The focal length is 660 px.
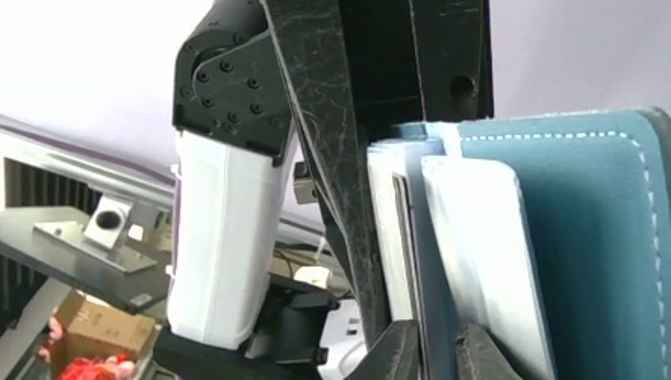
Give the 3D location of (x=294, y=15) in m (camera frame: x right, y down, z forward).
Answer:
(-0.011, -0.050, 0.200)

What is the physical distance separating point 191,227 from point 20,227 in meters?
0.450

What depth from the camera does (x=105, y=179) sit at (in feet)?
2.631

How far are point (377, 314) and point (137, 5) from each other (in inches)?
22.57

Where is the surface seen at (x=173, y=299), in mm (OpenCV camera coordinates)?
(-101, 71, 436)

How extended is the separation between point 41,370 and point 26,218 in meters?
3.857

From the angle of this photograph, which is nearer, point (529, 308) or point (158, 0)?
point (529, 308)

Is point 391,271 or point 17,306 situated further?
point 17,306

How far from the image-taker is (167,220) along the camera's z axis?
82.6 centimetres

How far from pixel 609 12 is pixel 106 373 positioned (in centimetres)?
393.6

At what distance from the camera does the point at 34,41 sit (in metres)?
0.736

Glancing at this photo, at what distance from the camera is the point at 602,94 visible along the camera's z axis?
653mm

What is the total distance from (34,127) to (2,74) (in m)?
0.063

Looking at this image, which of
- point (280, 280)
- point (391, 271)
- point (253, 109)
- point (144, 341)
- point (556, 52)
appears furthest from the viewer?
point (144, 341)

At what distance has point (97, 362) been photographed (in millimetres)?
4108

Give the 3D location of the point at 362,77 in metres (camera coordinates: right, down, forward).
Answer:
(0.009, -0.035, 0.210)

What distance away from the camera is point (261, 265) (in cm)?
41.8

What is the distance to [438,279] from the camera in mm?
149

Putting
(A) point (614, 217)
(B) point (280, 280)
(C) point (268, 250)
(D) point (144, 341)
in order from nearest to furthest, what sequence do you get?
1. (A) point (614, 217)
2. (C) point (268, 250)
3. (B) point (280, 280)
4. (D) point (144, 341)

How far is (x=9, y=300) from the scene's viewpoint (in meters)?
4.377

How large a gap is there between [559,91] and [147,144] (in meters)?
0.456

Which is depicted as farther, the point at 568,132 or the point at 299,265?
the point at 299,265

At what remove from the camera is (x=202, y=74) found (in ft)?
1.073
